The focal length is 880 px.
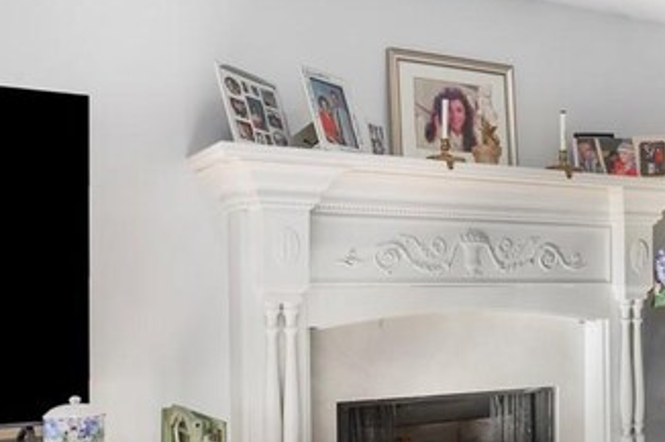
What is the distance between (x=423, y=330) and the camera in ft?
11.0

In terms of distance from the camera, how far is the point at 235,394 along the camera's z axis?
3.07 metres

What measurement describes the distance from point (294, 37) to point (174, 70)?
0.46 m

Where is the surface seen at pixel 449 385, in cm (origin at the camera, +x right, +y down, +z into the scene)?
(46, 65, 339)

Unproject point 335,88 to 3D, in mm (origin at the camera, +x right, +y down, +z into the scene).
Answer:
(17, -468, 3197)

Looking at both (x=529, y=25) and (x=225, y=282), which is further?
(x=529, y=25)

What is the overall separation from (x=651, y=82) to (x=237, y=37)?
193 cm

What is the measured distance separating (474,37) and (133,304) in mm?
1699

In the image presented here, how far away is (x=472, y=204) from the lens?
331 cm

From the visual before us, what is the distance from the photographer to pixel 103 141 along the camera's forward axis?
119 inches

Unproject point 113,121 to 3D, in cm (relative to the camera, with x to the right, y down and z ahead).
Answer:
(-70, -32, 303)

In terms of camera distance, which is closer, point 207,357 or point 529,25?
point 207,357

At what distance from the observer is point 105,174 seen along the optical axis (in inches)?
118

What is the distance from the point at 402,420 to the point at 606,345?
916 mm

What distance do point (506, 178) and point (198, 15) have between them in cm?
122

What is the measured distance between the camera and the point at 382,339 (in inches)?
130

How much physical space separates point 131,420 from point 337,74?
1425 mm

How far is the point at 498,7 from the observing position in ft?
12.0

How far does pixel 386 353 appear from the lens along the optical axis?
3.30 meters

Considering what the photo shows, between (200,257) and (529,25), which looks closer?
(200,257)

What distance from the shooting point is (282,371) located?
9.63 feet
